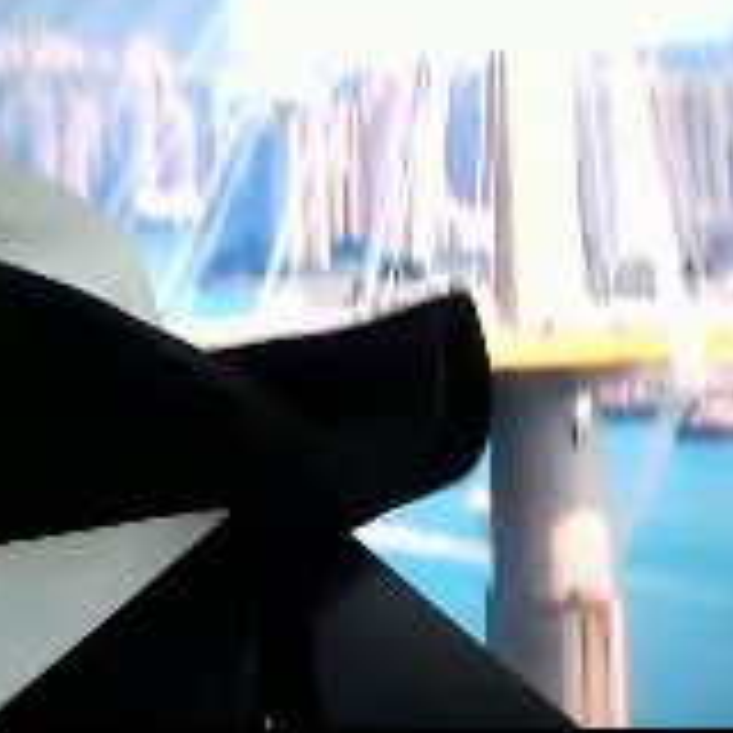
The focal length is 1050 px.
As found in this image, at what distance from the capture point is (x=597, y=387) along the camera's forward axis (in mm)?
480

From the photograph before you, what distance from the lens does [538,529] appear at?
47.8 cm

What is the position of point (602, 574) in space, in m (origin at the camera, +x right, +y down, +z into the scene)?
(0.103, 0.092, 0.470)

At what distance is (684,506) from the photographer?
0.472 metres

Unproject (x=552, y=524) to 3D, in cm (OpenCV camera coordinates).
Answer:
(8.3, 7.1, 47.8)

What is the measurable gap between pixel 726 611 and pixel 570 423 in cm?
10.2

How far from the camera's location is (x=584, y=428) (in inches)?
18.86

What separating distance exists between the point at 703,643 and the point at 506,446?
0.384ft

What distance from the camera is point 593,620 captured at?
0.467 m

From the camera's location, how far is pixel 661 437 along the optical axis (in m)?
0.477

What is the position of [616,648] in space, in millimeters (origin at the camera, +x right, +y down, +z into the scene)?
(108, 123, 466)

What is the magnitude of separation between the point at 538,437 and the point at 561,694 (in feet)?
0.372

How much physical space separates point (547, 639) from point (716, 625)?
7.1 centimetres

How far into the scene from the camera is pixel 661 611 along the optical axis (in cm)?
46.6

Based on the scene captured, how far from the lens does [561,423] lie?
1.574ft

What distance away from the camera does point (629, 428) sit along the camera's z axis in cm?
47.9
